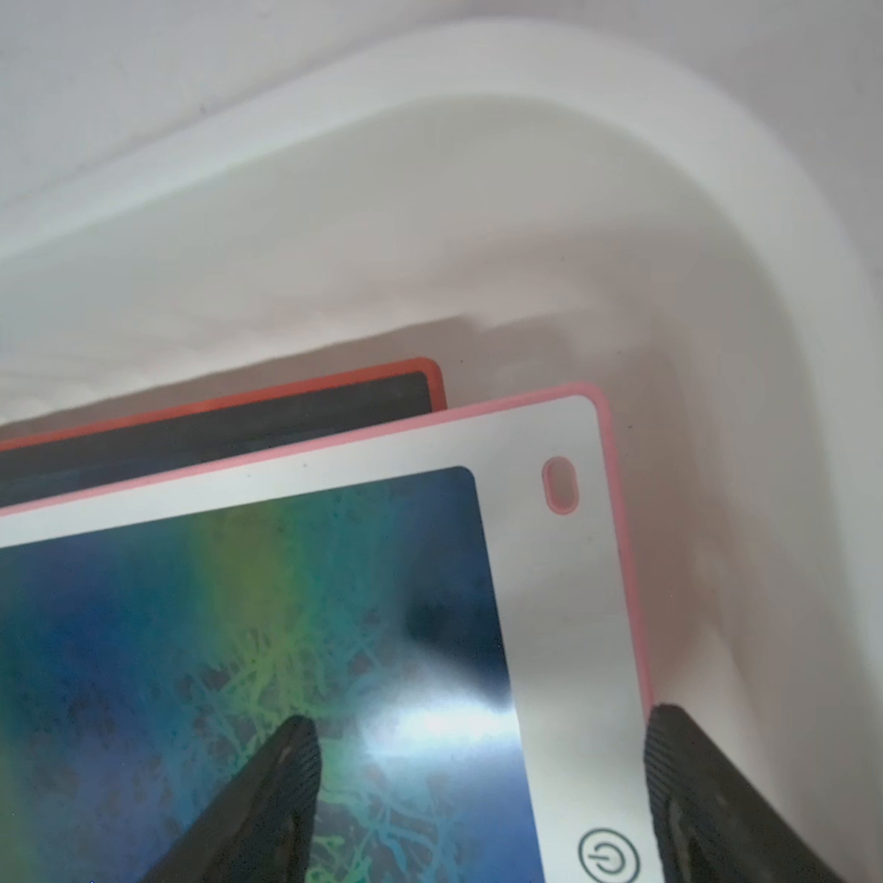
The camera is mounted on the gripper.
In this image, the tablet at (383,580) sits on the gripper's left.
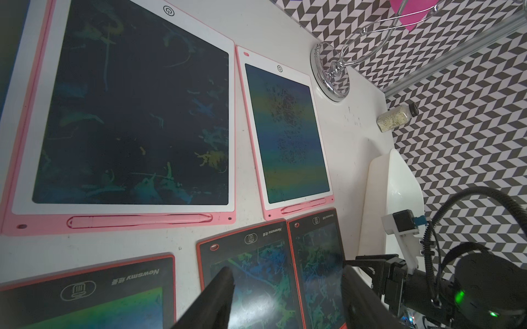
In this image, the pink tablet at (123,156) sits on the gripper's left.
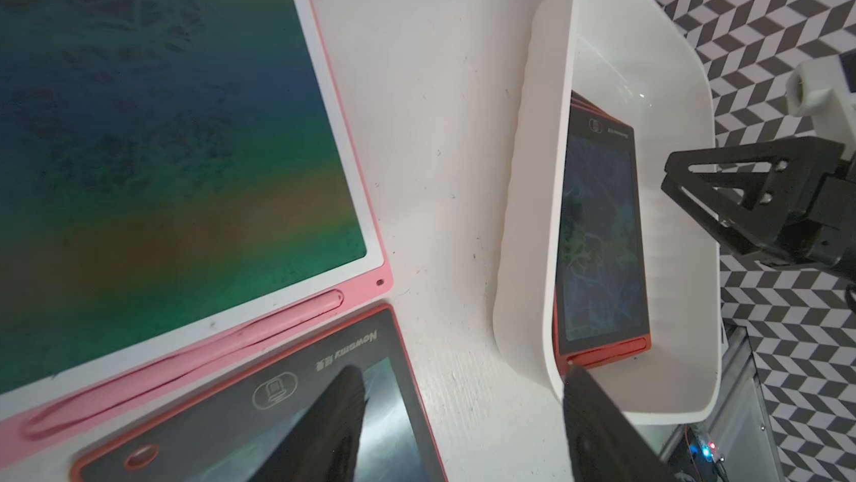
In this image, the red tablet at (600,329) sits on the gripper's right.
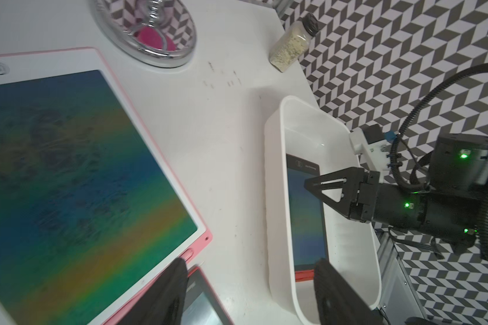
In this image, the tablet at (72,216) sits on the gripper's left.
